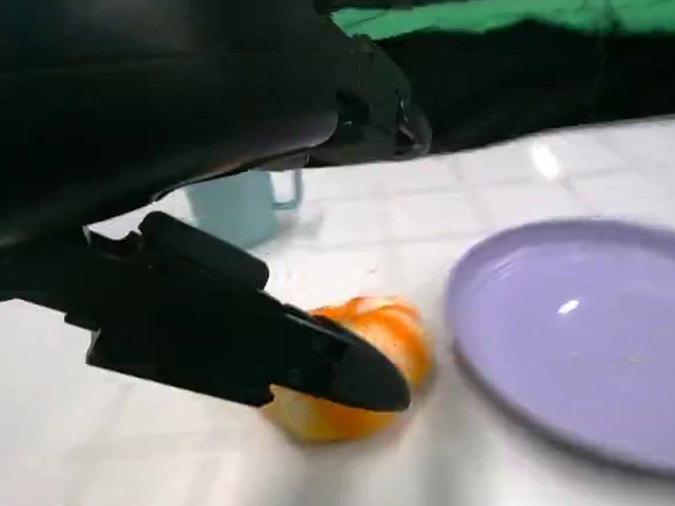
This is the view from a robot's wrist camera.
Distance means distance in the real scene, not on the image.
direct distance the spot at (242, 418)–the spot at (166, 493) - 5.2 cm
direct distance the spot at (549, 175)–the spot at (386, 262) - 21.9 cm
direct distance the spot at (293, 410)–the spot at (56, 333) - 21.7 cm
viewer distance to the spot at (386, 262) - 36.2 cm
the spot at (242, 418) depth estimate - 25.4 cm
